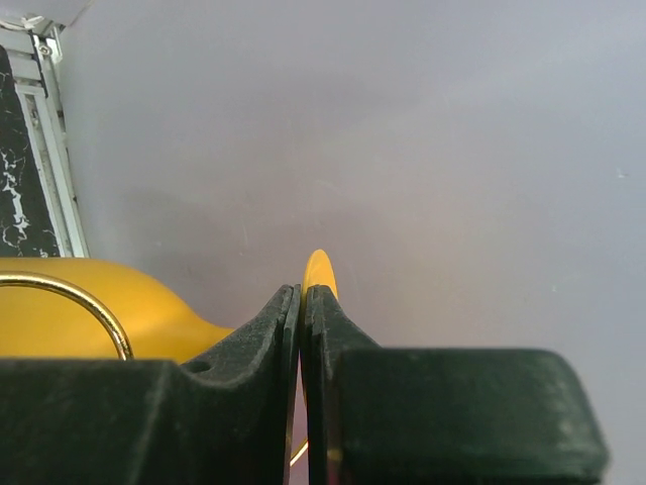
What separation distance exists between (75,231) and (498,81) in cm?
43.1

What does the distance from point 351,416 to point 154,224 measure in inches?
14.91

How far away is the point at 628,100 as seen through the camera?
0.156 metres

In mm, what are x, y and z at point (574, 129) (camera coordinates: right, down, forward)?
(107, -50, 167)

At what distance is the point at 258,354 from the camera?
79 millimetres

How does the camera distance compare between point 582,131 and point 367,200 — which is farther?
point 367,200

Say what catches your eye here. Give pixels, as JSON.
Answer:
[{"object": "gold ring", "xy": [73, 295]}]

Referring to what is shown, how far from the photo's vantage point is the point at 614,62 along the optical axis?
0.158 m

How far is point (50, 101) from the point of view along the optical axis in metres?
0.448

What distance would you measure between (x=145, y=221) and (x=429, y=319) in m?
0.289

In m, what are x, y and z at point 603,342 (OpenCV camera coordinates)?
(0.121, 0.041, 0.170)

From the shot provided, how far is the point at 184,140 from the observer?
1.096 ft

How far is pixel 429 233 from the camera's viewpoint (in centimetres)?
21.1

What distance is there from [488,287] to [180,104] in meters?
0.283

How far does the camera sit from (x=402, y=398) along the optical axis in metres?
0.031

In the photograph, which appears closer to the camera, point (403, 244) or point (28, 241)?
point (403, 244)

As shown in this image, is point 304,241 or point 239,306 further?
point 239,306

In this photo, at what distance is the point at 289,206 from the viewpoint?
0.882 ft
